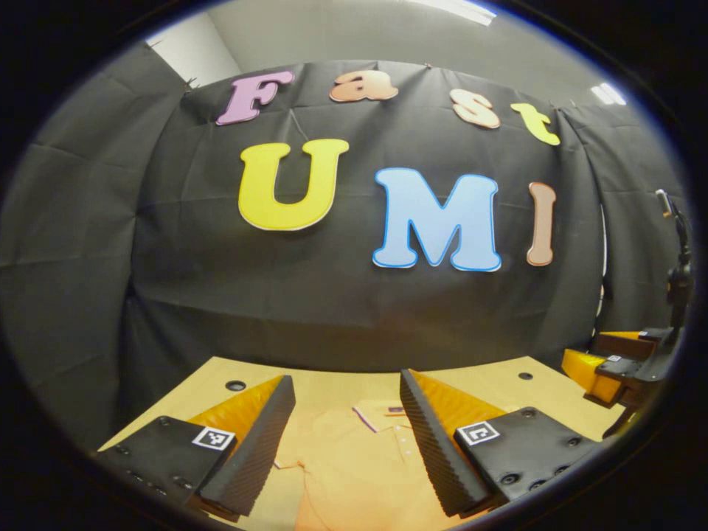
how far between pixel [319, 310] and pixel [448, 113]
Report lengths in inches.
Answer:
35.3
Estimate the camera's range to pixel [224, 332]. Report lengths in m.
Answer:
0.639
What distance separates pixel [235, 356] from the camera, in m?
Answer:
0.640
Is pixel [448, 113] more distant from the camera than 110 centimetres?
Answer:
nope
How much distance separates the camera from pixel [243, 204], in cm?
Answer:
64.5
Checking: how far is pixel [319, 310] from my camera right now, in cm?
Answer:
64.6
